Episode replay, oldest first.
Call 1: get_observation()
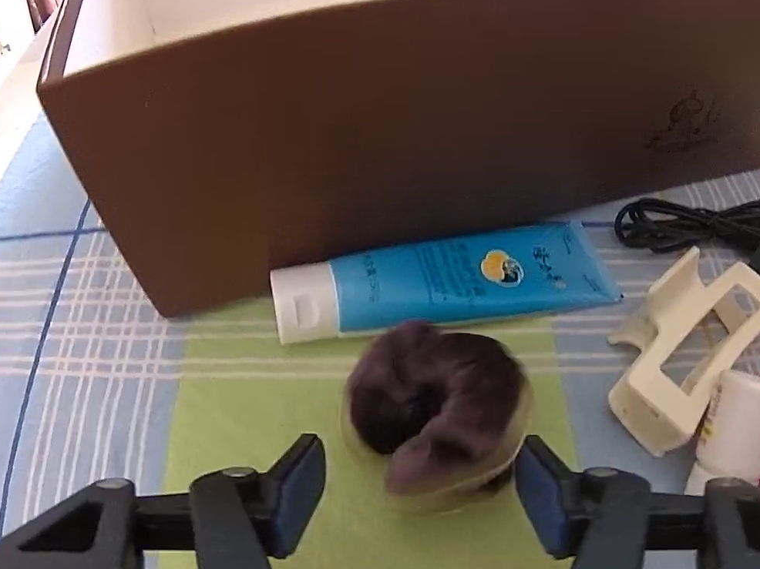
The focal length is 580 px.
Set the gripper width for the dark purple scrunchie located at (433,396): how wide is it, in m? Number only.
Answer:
0.048
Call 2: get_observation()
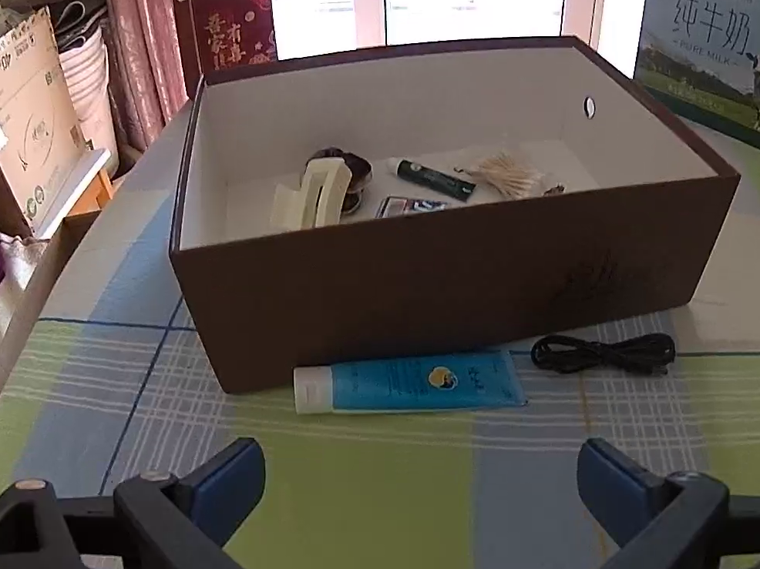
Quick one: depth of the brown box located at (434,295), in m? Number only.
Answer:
0.329
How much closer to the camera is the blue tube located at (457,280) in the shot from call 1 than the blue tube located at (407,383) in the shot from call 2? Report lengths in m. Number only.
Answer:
0.124
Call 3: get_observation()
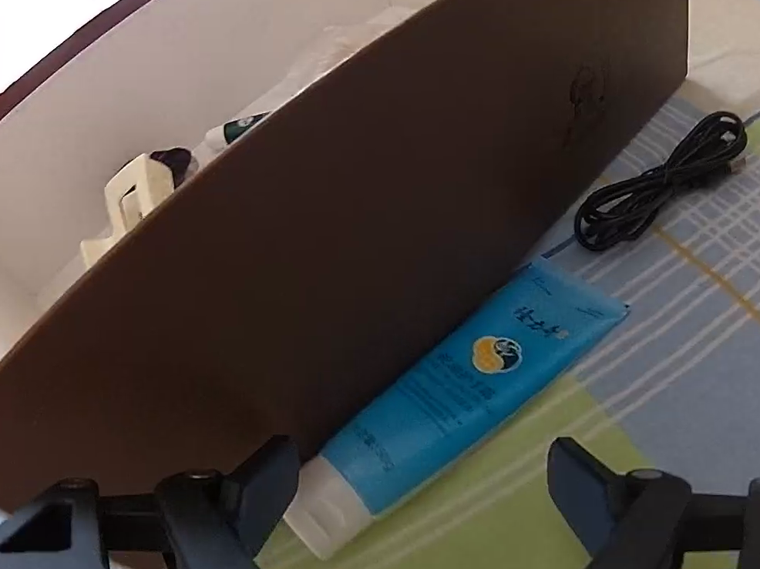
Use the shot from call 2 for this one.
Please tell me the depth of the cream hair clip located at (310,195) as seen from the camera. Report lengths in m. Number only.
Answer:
0.434
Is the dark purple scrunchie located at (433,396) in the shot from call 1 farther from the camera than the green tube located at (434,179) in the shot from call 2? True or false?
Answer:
False
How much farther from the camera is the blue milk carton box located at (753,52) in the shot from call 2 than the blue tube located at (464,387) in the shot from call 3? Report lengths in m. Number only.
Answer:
0.328
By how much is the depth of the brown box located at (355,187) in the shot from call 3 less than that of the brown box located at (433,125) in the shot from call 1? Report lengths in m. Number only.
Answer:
0.036
